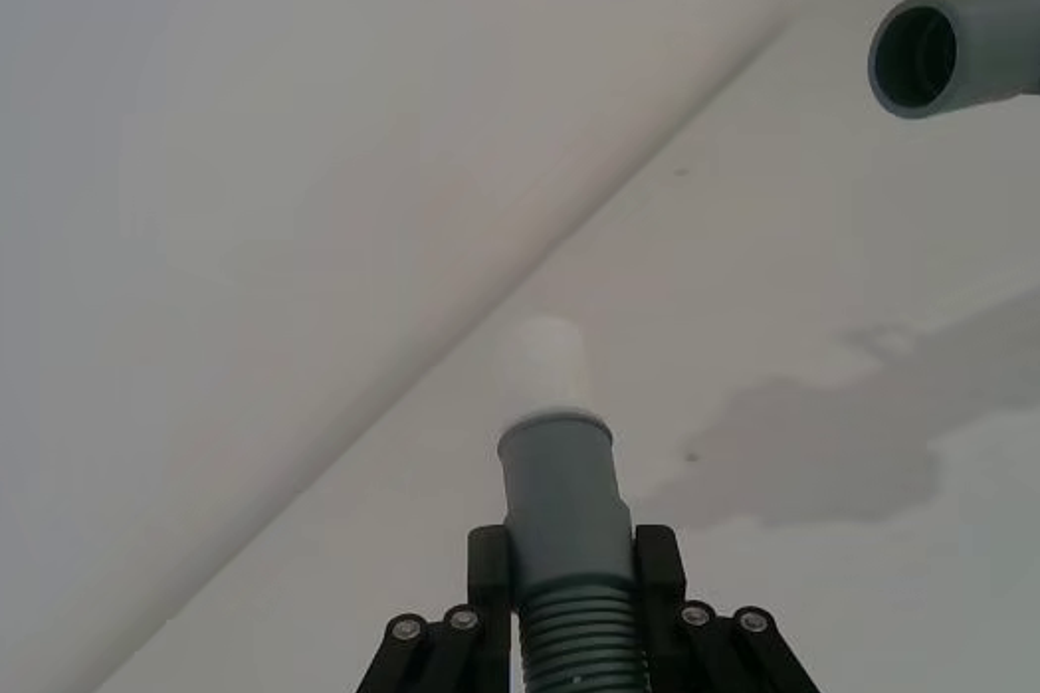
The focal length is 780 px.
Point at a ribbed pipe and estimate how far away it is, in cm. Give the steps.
Position in the image: (563, 509)
Edge pixels: (514, 572), (632, 558)
Span in the image = sqrt((632 - 514)^2 + (572 - 558)^2) = 119 px
True span ≈ 2.4 cm
Distance from the camera = focal length * true span / span in the image = 780 * 2.4 / 119 = 15.7 cm
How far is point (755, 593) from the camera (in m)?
0.296
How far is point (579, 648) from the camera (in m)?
0.146
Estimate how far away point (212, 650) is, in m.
0.320
